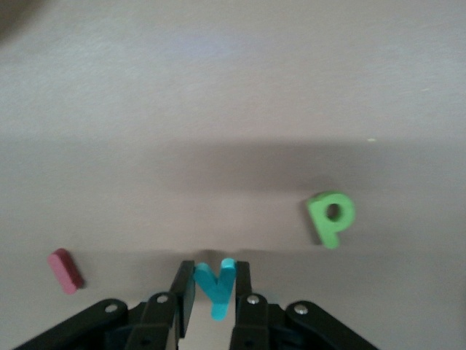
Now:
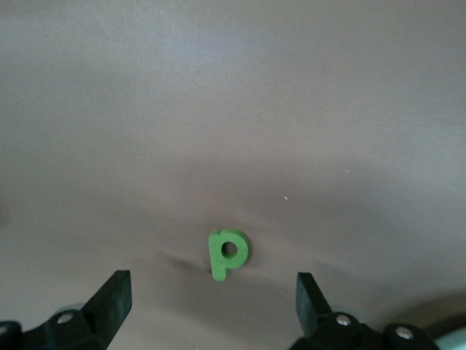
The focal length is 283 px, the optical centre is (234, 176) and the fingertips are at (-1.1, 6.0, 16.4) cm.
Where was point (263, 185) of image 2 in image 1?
[345, 135]
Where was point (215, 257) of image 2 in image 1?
[322, 224]
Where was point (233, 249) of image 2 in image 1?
[336, 211]
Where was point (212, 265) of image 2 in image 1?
[321, 234]
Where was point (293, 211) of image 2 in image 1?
[383, 151]
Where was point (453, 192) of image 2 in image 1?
out of view
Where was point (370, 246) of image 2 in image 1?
out of view
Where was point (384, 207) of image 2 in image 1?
out of view
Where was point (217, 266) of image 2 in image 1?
[326, 233]
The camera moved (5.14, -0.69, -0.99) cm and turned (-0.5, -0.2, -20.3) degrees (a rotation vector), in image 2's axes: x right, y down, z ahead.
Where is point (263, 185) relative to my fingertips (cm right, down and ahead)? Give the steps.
Same point in image 1: (345, 135)
Lens distortion: small
With the camera's turn undone = (345, 135) rotated by (0.5, 0.2, 20.3) degrees = (354, 174)
Shift in x = 354 − 263 = 91 px
Pixels from centre = 354 − 234 = 120 px
Depth = (focal length × move right − pixels from centre × move ahead) ÷ shift = (283 × 5.14 − 120 × (-0.99)) ÷ 91 = (1454.62 − (-118.8)) ÷ 91 = 1573.42 ÷ 91 = 17.3 cm
Right of the camera = (x − centre x) × depth ÷ focal length = (263 − 234) × 17.3 ÷ 283 = 1.8 cm
Down from the camera = (y − centre y) × depth ÷ focal length = (185 − 176) × 17.3 ÷ 283 = 0.6 cm
From the fingertips = (right, down, depth) − fingertips = (1.8, 0.6, 17.3) − (-1.1, 6.0, 16.4) = (2.9, -5.4, 0.9) cm
Between the fingers? no
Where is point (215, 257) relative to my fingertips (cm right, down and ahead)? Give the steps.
Same point in image 1: (322, 224)
Lens distortion: small
With the camera's turn undone = (322, 224) rotated by (0.5, 0.2, 20.3) degrees = (301, 249)
Shift in x = 301 − 215 = 86 px
Pixels from centre = 301 − 234 = 67 px
Depth = (focal length × move right − pixels from centre × move ahead) ÷ shift = (283 × 5.14 − 67 × (-0.99)) ÷ 86 = (1454.62 − (-66.33)) ÷ 86 = 1520.95 ÷ 86 = 17.7 cm
Right of the camera = (x − centre x) × depth ÷ focal length = (215 − 234) × 17.7 ÷ 283 = -1.2 cm
Down from the camera = (y − centre y) × depth ÷ focal length = (257 − 176) × 17.7 ÷ 283 = 5.1 cm
From the fingertips = (right, down, depth) − fingertips = (-1.2, 5.1, 17.7) − (-1.1, 6.0, 16.4) = (-0.1, -0.9, 1.3) cm
Between the fingers? maybe
